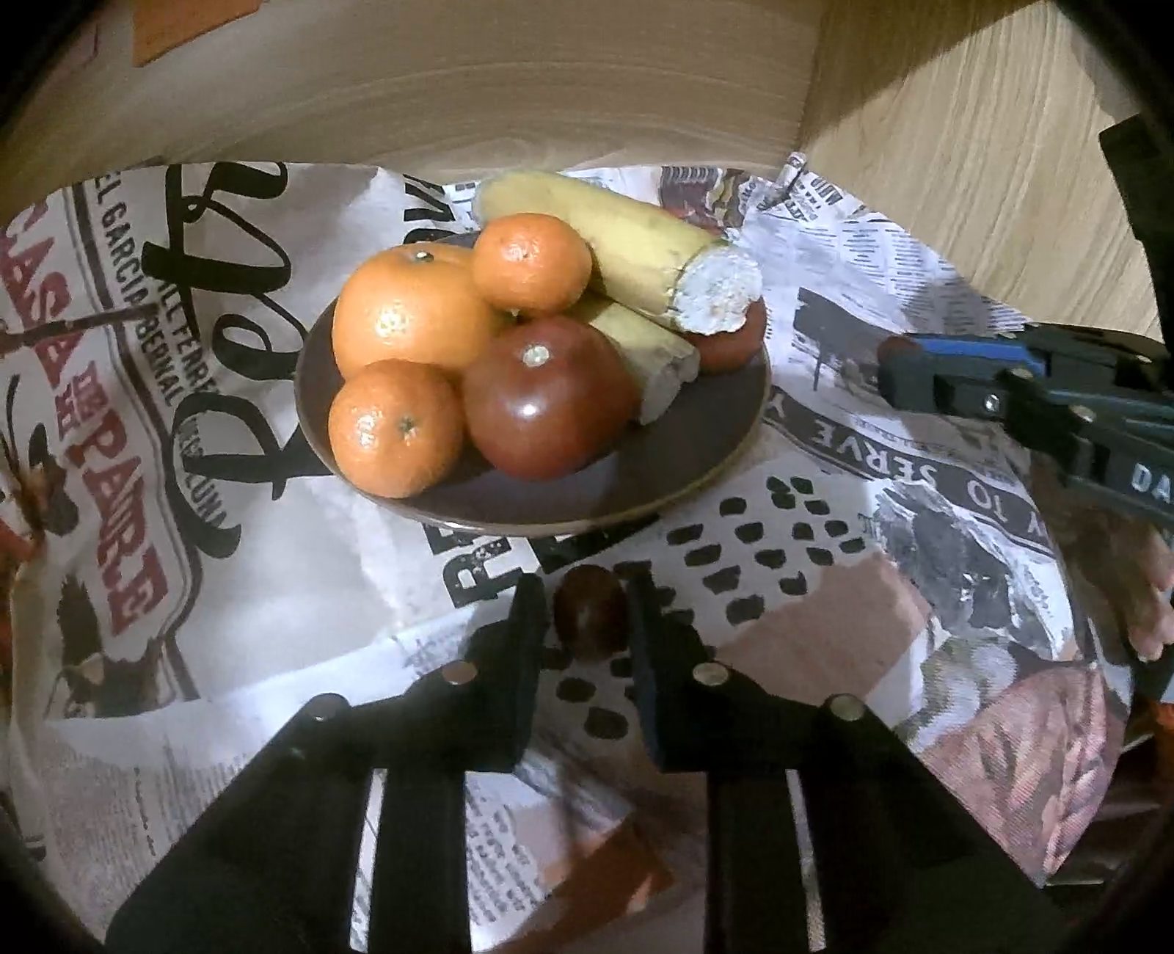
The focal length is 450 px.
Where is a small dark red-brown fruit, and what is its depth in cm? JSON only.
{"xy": [591, 613], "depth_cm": 11.2}
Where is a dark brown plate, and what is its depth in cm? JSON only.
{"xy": [683, 470], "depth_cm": 13.5}
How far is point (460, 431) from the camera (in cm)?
11.5
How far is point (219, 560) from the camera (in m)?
0.119
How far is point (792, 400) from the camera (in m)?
0.182
